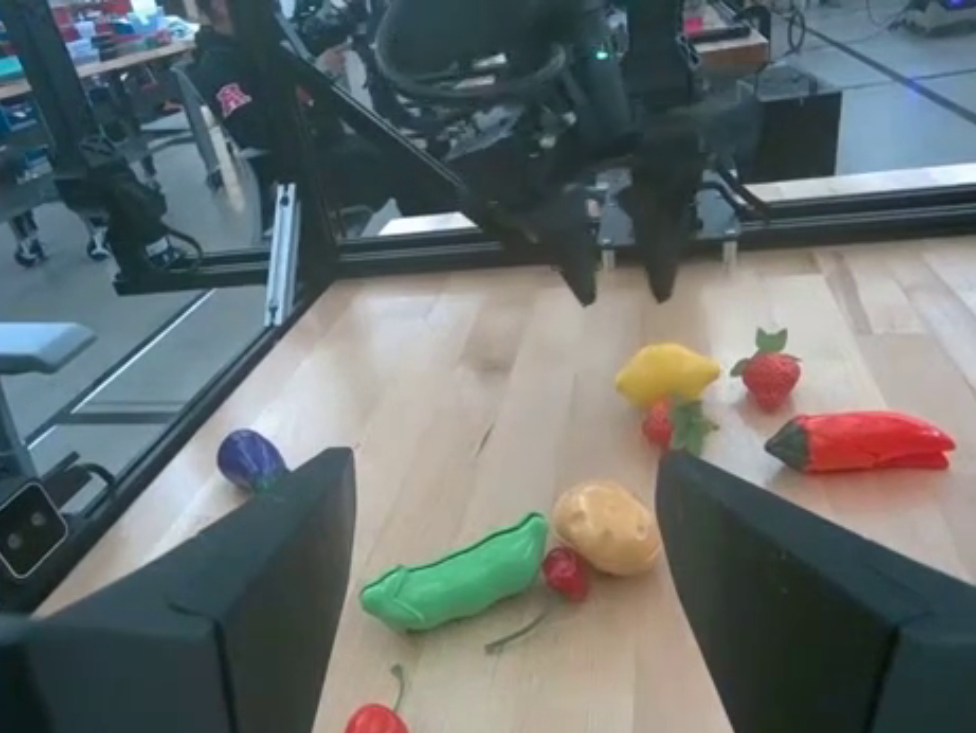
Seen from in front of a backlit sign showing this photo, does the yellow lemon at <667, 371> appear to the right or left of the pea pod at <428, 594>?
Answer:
Right
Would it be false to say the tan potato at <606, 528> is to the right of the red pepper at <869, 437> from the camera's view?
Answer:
Yes
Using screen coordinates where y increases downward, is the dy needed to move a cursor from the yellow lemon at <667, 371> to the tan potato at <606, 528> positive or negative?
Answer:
Positive
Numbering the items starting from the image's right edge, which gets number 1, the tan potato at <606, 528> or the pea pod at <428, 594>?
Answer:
The tan potato
